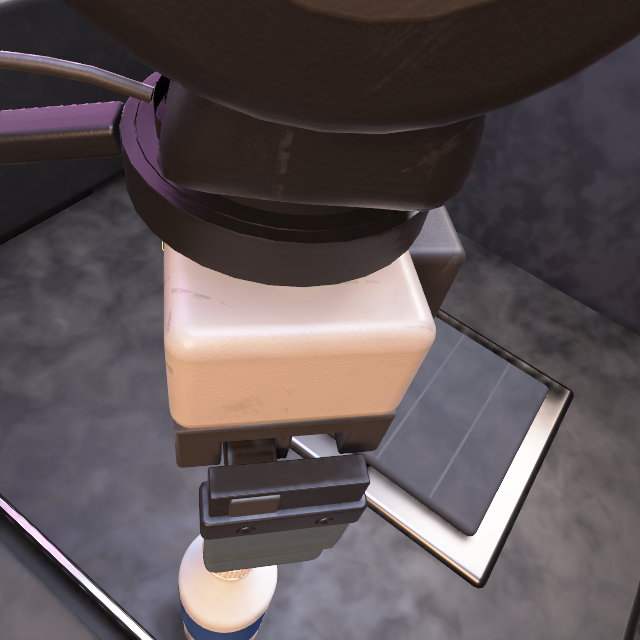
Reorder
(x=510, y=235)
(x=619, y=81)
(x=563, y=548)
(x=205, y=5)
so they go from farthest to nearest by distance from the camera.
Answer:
(x=510, y=235), (x=619, y=81), (x=563, y=548), (x=205, y=5)

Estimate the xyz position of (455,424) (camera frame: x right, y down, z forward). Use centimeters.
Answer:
(14.0, 10.8, 57.8)

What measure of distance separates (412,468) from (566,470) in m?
0.179

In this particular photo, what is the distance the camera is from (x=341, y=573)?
49.1 centimetres

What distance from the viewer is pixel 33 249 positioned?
25.84 inches

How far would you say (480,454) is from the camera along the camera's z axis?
56.1 centimetres

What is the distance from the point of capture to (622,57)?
2.067 feet

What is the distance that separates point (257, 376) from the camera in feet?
0.360

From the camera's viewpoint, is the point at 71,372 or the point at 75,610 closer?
the point at 75,610

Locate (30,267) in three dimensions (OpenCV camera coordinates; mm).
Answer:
(-330, -60, 640)

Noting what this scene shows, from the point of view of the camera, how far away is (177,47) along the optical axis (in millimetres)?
61

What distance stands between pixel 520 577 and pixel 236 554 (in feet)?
1.460

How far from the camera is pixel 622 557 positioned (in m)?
0.542

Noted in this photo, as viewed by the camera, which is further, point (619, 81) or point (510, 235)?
point (510, 235)

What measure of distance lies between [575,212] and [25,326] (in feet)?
2.299

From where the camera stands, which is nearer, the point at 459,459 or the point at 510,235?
the point at 459,459

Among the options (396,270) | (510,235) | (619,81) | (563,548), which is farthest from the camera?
(510,235)

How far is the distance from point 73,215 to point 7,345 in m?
0.201

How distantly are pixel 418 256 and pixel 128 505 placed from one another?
1.457 feet

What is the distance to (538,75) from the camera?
67mm

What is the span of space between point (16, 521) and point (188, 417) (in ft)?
1.290

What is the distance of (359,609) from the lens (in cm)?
47.5

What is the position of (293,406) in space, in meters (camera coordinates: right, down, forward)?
(-0.006, 0.019, 0.122)
